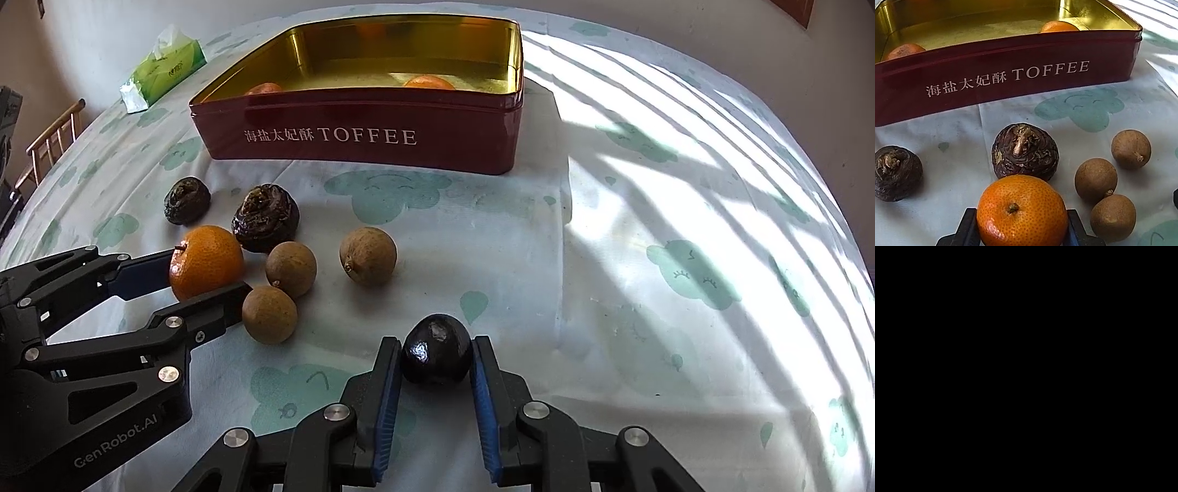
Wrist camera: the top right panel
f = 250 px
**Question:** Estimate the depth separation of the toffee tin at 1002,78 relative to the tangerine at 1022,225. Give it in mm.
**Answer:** 83 millimeters.

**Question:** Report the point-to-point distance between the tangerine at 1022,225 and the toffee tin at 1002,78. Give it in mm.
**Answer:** 110 millimeters.

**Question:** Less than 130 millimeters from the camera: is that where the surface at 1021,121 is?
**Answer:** No.

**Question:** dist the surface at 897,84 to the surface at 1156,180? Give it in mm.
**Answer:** 181 millimeters.

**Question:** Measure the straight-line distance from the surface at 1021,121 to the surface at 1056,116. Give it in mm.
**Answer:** 25 millimeters.

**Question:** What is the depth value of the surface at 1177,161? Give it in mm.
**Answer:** 152 millimeters.

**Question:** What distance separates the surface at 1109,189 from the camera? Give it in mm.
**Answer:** 122 millimeters.

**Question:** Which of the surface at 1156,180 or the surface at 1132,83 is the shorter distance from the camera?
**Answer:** The surface at 1156,180.

